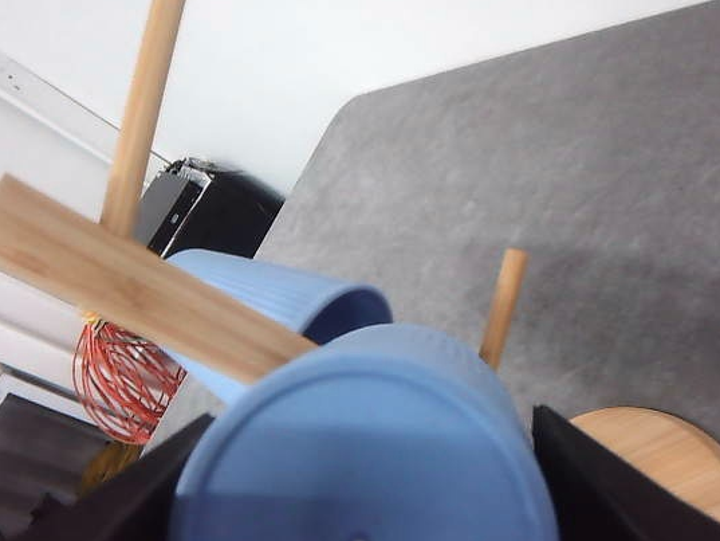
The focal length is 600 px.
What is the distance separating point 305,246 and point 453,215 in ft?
0.891

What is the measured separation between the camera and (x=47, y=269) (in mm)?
170

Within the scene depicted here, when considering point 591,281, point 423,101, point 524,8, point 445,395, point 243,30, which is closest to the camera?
point 445,395

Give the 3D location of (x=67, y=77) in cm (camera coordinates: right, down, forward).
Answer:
(-80.0, -52.8, 170.2)

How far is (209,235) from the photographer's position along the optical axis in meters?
1.603

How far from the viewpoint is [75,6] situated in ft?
4.087

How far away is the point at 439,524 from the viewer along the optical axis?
0.083 m

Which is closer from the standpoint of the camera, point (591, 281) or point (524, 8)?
point (591, 281)

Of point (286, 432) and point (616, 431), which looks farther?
point (616, 431)

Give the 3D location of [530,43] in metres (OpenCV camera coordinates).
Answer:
(0.178, -0.236, 0.639)

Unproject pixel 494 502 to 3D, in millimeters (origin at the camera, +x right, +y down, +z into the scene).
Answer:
(18, 32, 82)

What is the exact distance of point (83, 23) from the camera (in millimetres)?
1306

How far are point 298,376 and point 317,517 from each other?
0.020 m

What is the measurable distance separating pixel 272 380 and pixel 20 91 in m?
2.054

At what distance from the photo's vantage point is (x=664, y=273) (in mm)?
389

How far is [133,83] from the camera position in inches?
7.58

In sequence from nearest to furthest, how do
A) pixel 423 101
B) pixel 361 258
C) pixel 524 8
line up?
1. pixel 524 8
2. pixel 361 258
3. pixel 423 101

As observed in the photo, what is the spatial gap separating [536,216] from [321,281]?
0.919 ft

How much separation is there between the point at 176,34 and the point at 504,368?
0.335m

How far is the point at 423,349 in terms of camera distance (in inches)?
3.96

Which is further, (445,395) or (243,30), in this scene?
(243,30)

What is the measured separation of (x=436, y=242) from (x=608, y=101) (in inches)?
7.60

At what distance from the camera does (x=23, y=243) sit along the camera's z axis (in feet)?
0.550
